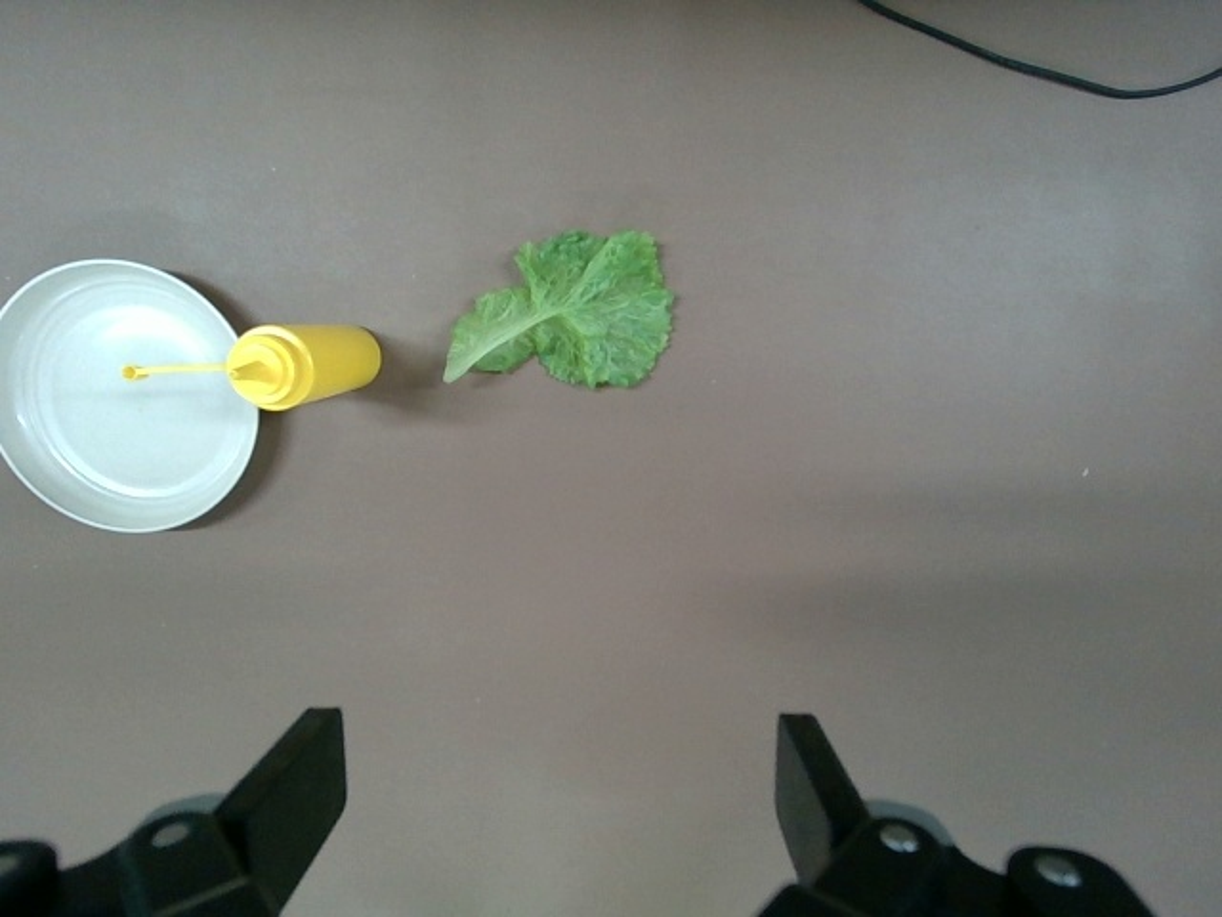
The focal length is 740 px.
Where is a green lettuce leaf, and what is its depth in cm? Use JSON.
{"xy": [569, 312], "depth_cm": 52.0}
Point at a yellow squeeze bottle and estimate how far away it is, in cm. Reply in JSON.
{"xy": [308, 362], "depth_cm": 41.7}
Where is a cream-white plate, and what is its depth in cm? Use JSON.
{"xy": [115, 428], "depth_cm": 55.3}
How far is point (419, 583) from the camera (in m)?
0.579
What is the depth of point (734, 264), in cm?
54.0
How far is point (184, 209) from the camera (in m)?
0.533
